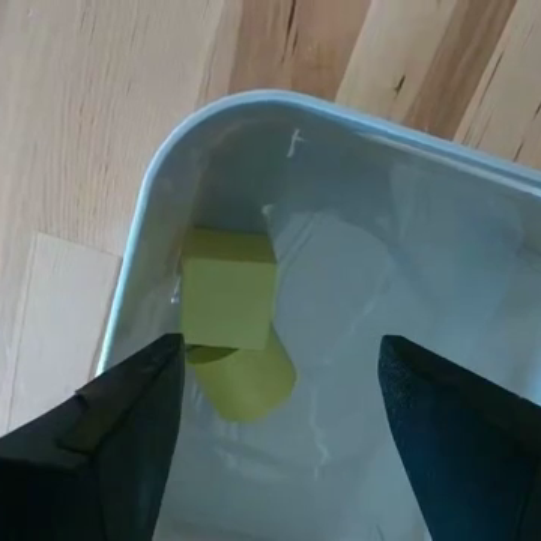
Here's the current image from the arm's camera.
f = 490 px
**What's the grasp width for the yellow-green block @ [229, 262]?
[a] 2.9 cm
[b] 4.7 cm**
a

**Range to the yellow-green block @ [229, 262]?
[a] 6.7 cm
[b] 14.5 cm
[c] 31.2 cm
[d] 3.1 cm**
b

